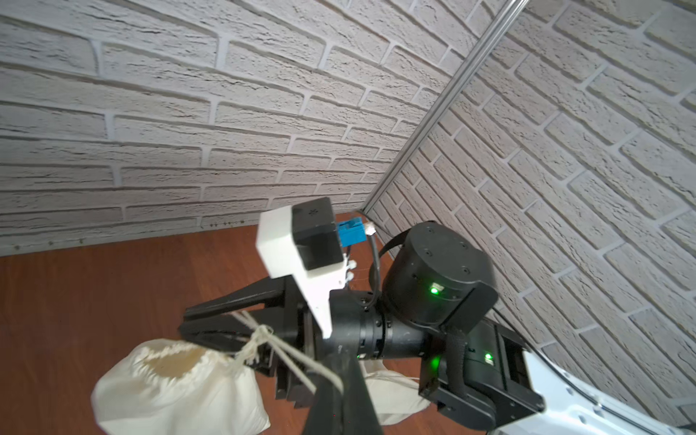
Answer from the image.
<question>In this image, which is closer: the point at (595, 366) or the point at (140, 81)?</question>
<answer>the point at (140, 81)</answer>
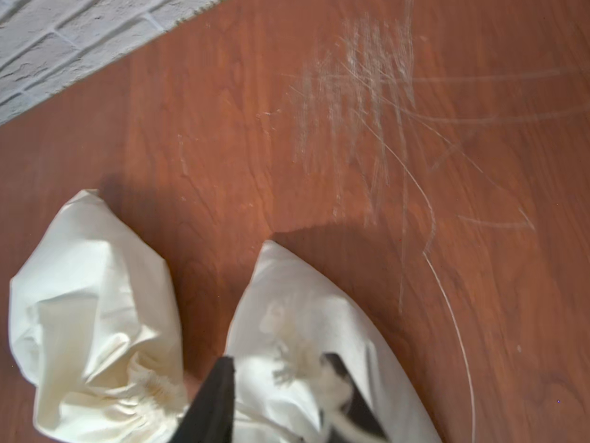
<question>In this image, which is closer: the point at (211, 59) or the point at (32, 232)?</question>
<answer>the point at (211, 59)</answer>
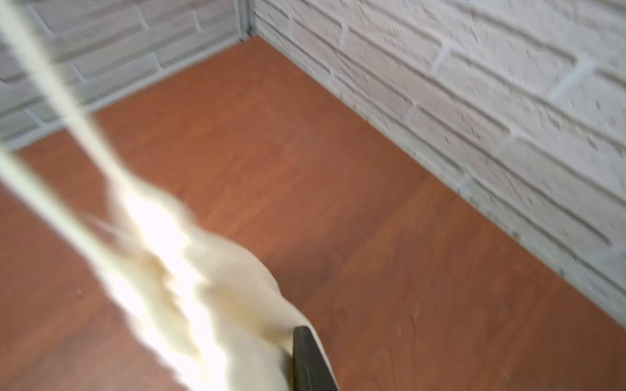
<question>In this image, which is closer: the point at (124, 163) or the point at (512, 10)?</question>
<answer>the point at (512, 10)</answer>
